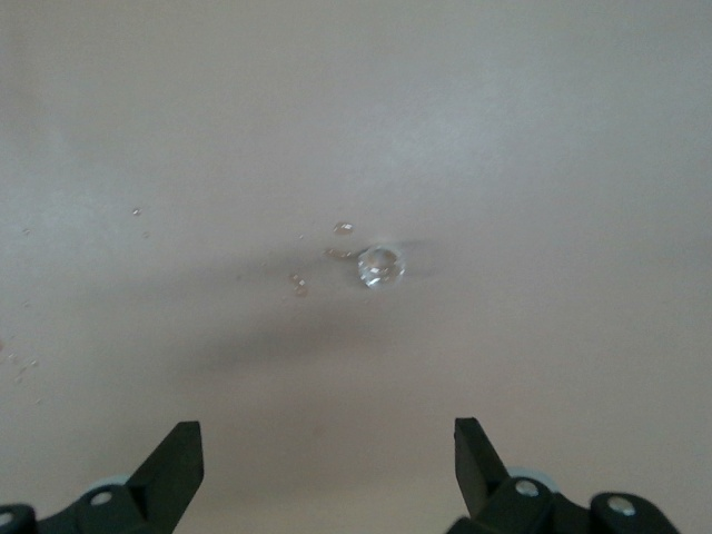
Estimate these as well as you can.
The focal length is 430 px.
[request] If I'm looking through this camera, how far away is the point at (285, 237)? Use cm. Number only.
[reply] 55.0
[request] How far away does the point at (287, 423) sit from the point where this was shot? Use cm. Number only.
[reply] 59.5
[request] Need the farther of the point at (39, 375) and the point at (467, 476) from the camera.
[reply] point at (39, 375)
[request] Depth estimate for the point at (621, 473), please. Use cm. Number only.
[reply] 59.5
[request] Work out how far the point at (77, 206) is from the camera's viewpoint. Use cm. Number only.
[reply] 55.2
